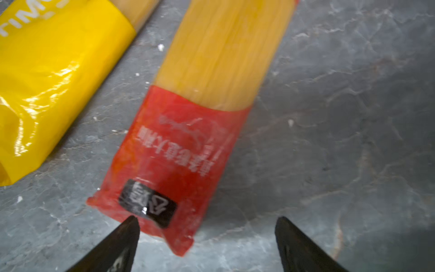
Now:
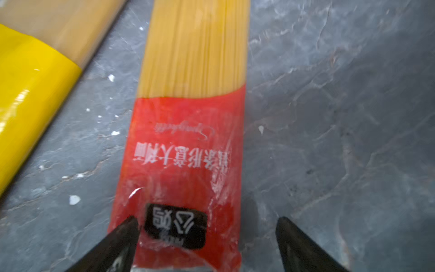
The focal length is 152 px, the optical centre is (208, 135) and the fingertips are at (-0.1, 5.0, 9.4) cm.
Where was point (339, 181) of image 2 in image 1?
[349, 182]
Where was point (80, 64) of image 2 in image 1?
[136, 28]
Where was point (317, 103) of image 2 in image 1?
[348, 109]
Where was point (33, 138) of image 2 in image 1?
[92, 92]
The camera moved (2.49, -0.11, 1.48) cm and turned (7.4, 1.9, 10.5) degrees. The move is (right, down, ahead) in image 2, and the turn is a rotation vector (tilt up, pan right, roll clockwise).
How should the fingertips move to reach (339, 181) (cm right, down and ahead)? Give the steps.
Same point in image 1: (349, 182)
Lens distortion: small
With the camera's turn undone = (349, 182) rotated by (-7.4, -1.9, -10.5) degrees = (353, 176)
Parallax in x = 353 - 339 = 14 px
Pixels from centre = 353 - 208 = 145 px
Depth = (focal length * move right - pixels from centre * move ahead) / parallax = (152 * 2.49 - 145 * 1.48) / 14 = (378.48 - 214.6) / 14 = 163.88 / 14 = 11.7 cm
Right of the camera ~ 10.1 cm
Down from the camera ~ 3.2 cm
Offset = (right, down, depth) - fingertips = (10.1, 3.2, 11.7) - (-0.1, 5.0, 9.4) = (10.2, -1.8, 2.3) cm
Between the fingers? no
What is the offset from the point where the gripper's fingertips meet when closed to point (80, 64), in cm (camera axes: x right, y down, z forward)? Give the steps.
Same point in image 1: (136, 28)
Lens distortion: small
With the camera's turn undone = (136, 28) rotated by (-7.4, -1.9, -10.5) degrees = (120, 67)
Parallax in x = 120 - 80 = 40 px
Pixels from centre = 120 - 208 = -88 px
Depth = (focal length * move right - pixels from centre * move ahead) / parallax = (152 * 2.49 - (-88) * 1.48) / 40 = (378.48 - (-130.24)) / 40 = 508.72 / 40 = 12.7 cm
Right of the camera ~ -10.7 cm
Down from the camera ~ -5.6 cm
Offset = (right, down, depth) - fingertips = (-10.7, -5.6, 12.7) - (-0.1, 5.0, 9.4) = (-10.6, -10.6, 3.3) cm
Between the fingers? no
